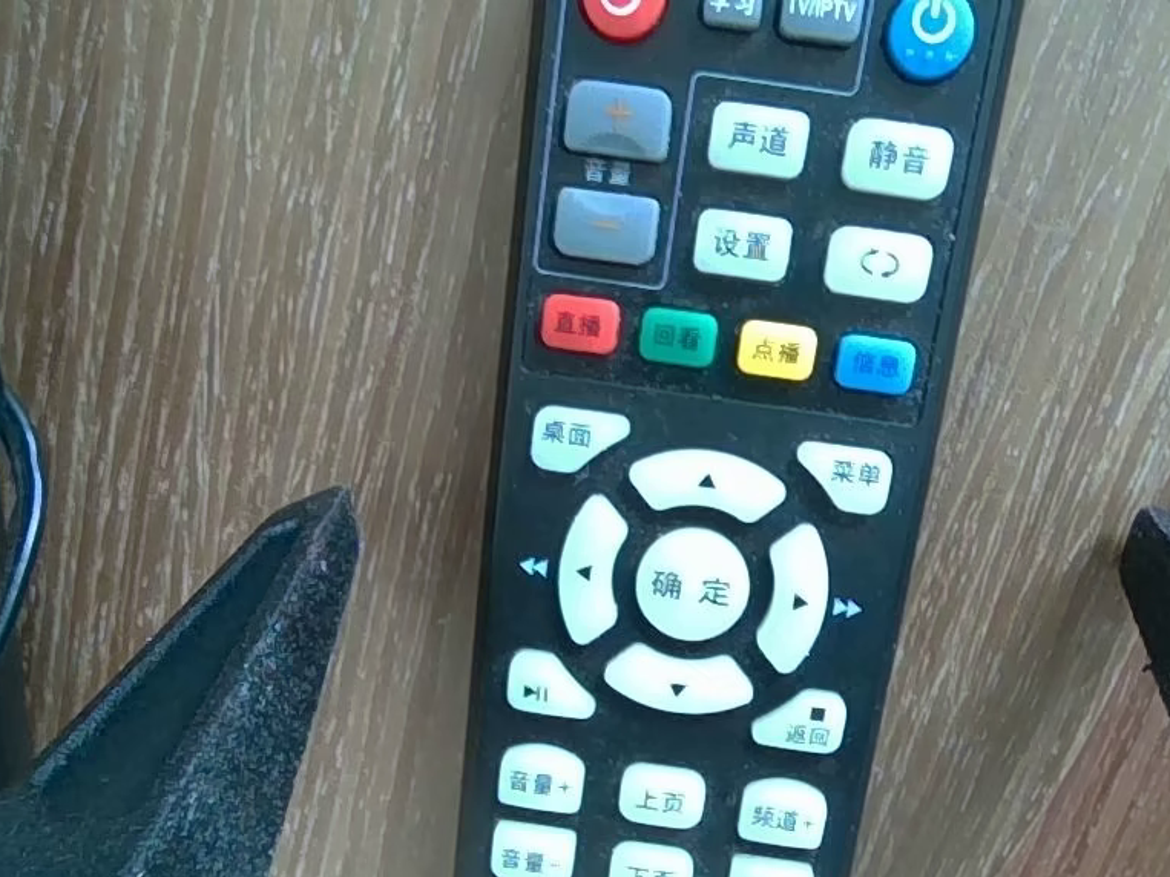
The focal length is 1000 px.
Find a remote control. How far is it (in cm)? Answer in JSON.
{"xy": [759, 132], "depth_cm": 10.4}
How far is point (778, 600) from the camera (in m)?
0.115
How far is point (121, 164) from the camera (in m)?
0.123
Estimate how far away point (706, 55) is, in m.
0.103
